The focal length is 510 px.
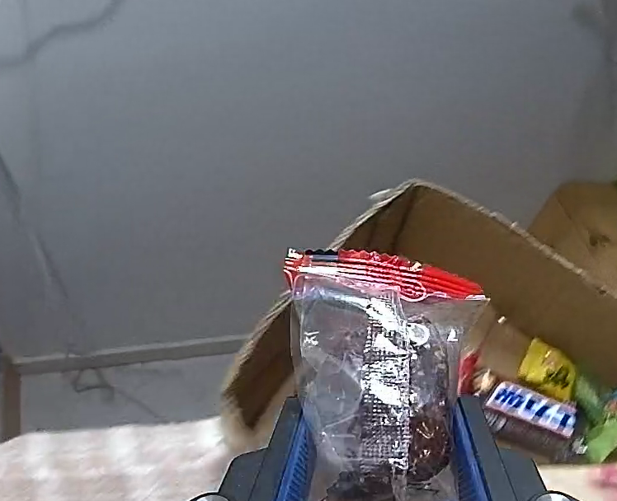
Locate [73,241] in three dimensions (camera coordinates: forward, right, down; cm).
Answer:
(64.3, -32.3, -1.6)

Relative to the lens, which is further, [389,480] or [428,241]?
[428,241]

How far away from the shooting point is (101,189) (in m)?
0.59

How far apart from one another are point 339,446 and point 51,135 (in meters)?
0.53

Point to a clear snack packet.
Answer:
(380,392)

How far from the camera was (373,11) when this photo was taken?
0.48 metres

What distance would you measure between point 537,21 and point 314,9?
10.38 inches

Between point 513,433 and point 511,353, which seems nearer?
point 513,433

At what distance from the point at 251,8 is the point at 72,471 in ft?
1.38

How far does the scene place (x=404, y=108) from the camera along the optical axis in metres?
0.59

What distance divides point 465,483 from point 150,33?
0.48m

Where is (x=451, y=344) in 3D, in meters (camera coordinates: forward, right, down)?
(0.107, 0.031, 0.021)

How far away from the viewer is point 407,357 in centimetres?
10.3

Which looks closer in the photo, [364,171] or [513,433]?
[513,433]

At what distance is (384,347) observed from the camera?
0.10 m

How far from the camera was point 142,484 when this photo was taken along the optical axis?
0.20 m

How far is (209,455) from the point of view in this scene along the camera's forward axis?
0.22m

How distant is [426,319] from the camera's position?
10.9 centimetres
